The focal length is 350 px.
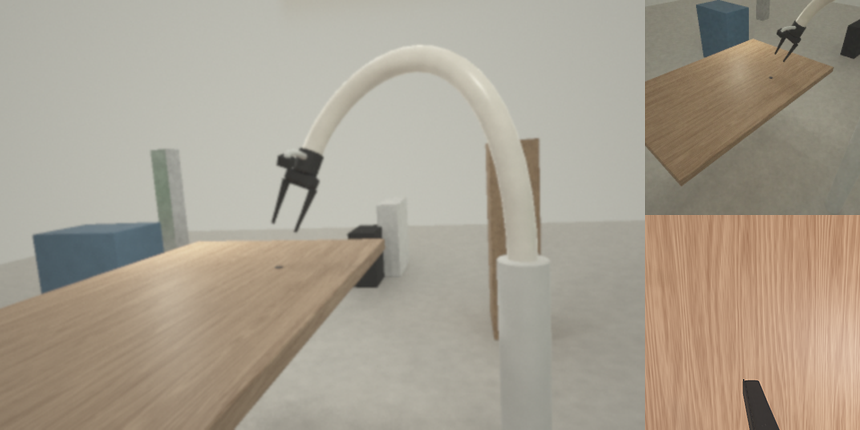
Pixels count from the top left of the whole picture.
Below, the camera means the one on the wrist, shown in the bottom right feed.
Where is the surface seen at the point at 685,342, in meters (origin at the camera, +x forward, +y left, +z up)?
(0.234, 0.046, -0.014)

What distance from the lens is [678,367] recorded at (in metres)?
0.23

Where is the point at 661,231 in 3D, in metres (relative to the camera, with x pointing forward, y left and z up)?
(0.212, 0.056, 0.057)

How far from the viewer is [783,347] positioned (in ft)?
0.90

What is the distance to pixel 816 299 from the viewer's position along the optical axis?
0.28 meters

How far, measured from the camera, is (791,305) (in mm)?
271

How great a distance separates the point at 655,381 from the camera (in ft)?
0.75

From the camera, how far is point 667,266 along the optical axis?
0.22m

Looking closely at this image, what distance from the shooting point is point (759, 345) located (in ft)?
0.87

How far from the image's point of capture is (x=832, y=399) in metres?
0.31

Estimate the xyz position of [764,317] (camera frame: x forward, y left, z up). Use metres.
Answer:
(0.262, -0.009, 0.004)

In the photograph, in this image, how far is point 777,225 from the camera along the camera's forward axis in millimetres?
252
